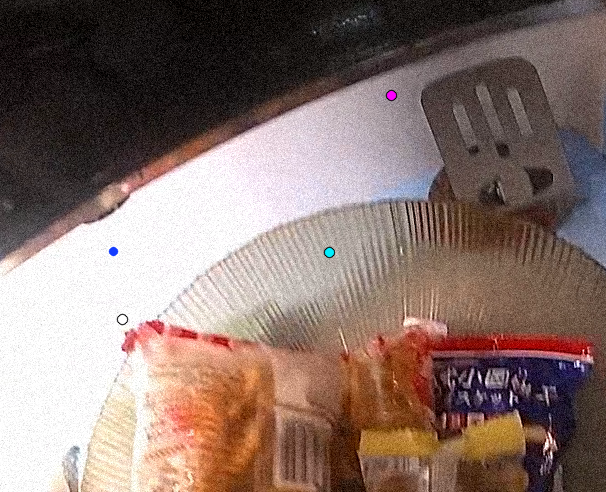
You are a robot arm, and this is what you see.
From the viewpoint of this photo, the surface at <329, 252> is 10.9 inches away.
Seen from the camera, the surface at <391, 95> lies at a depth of 12.2 inches.
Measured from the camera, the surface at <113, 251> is 13.7 inches away.
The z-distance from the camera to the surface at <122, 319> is 15.3 inches.
